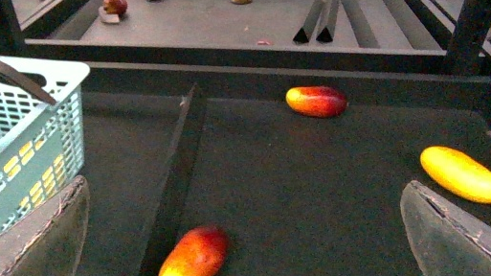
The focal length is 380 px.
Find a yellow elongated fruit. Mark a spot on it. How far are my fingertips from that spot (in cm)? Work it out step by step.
Where the fingertips would meet: pixel (243, 192), depth ≈ 10.0 cm
Yellow elongated fruit: pixel (462, 174), depth ≈ 59.6 cm
Forward = object depth − fingertip depth = 59.6 − 10.0 = 49.6 cm
Right of the fingertips ≈ 38.5 cm
Down from the fingertips ≈ 8.4 cm
Total distance = √(forward² + right² + down²) = √(49.6² + 38.5² + 8.4²) = 63.3 cm
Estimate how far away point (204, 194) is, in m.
0.645
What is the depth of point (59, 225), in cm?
8.1
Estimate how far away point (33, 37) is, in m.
1.169
